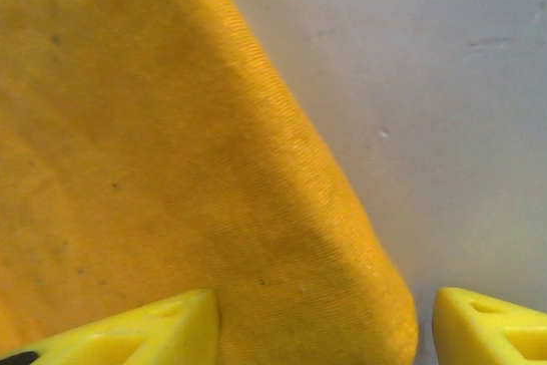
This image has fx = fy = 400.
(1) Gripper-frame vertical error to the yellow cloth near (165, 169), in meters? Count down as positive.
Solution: -0.028
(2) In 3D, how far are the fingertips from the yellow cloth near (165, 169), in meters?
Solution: 0.053
